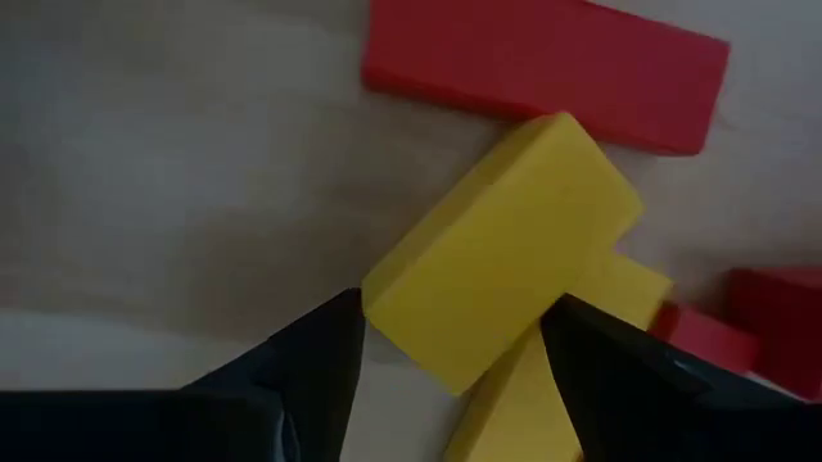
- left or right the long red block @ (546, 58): right
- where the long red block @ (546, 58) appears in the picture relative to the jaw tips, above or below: above
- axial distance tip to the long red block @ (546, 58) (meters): 0.010
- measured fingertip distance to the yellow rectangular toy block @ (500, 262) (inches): 1.1
